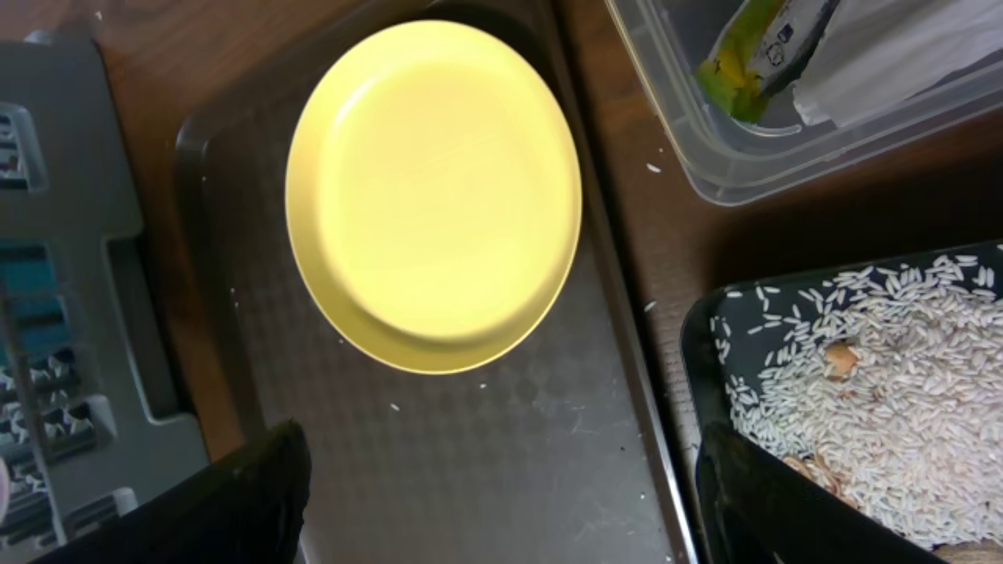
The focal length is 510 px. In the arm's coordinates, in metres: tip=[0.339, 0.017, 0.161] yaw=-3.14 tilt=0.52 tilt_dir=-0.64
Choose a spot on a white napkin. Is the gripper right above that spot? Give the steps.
White napkin: pixel (897, 44)
Going straight down, the gripper lands at: (645, 313)
Gap right in the image ≈ 0.081 m
Gap up in the image ≈ 0.101 m
Image right, in the arm's axes = (cos(yaw), sin(yaw)) = (cos(-3.14), sin(-3.14)) = (-1.000, -0.002)
Image up, in the arm's axes = (-sin(yaw), cos(yaw)) = (0.002, -1.000)
Move = gap right * image right + gap up * image up = 0.081 * (-1.000, -0.002) + 0.101 * (0.002, -1.000) = (-0.081, -0.101) m
Target = tip + move = (0.339, 0.017) + (-0.081, -0.101) = (0.258, -0.084) m
Distance to move = sqrt((-0.081)^2 + (-0.101)^2) = 0.129 m
Lined up (within 0.02 m)? 0.129 >= 0.02, so no
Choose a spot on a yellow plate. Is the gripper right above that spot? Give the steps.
Yellow plate: pixel (433, 179)
Going straight down, the gripper lands at: (645, 313)
Gap right in the image ≈ -0.116 m
Gap up in the image ≈ 0.066 m
Image right, in the arm's axes = (cos(yaw), sin(yaw)) = (cos(-3.14), sin(-3.14)) = (-1.000, -0.002)
Image up, in the arm's axes = (-sin(yaw), cos(yaw)) = (0.002, -1.000)
Move = gap right * image right + gap up * image up = -0.116 * (-1.000, -0.002) + 0.066 * (0.002, -1.000) = (0.116, -0.066) m
Target = tip + move = (0.339, 0.017) + (0.116, -0.066) = (0.455, -0.049) m
Distance to move = sqrt(0.116^2 + (-0.066)^2) = 0.133 m
Lined up (within 0.02 m)? 0.133 >= 0.02, so no
